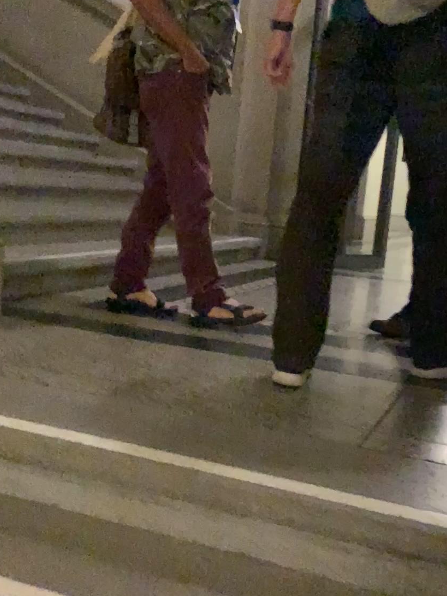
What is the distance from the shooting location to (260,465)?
63.4 inches

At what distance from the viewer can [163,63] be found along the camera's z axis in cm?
300

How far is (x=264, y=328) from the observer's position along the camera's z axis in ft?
9.77

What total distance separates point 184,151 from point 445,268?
108 centimetres

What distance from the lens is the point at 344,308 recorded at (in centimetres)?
327

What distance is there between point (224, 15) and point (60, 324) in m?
1.24

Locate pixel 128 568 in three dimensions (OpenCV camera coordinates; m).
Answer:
(-0.16, 0.46, 1.47)

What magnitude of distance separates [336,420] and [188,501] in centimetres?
51

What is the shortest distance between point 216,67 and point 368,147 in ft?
3.09

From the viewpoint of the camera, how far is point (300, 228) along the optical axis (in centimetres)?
234

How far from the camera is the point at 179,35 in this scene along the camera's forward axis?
2983 millimetres

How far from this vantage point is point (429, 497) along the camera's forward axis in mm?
1528

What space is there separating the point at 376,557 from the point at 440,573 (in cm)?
11

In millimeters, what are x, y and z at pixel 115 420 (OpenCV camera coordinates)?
(-227, 259, 1805)

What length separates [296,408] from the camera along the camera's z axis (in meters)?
2.05

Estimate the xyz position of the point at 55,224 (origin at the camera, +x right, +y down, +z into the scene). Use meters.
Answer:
(-0.81, -0.36, 4.11)

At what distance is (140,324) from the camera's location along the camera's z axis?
2.94 m
